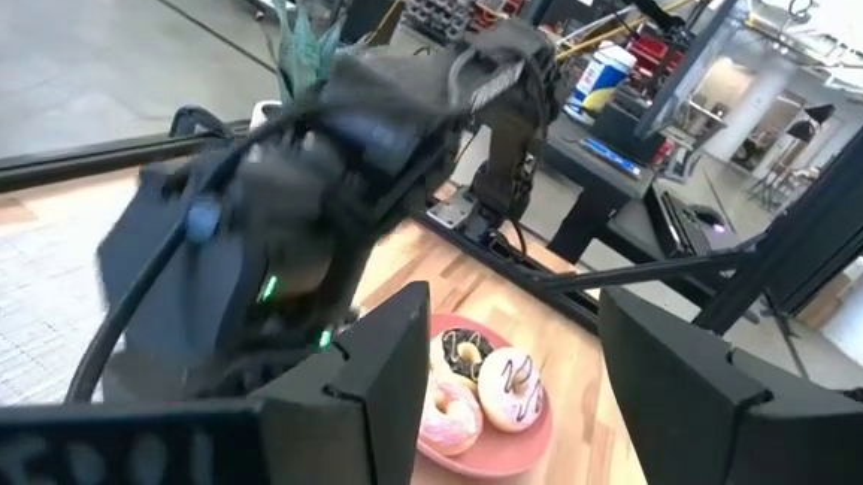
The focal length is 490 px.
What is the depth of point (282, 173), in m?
0.201
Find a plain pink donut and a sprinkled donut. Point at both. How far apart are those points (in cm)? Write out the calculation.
Plain pink donut: pixel (451, 426), depth ≈ 43.7 cm
Sprinkled donut: pixel (508, 385), depth ≈ 48.2 cm
Difference in the image plane ≈ 5.8 cm
Depth difference = 48.2 - 43.7 = 4.5 cm
Distance = √(difference in the image plane² + depth difference²) = √(5.8² + 4.5²) = 7.3 cm
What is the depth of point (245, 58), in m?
3.362
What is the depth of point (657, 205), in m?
1.101
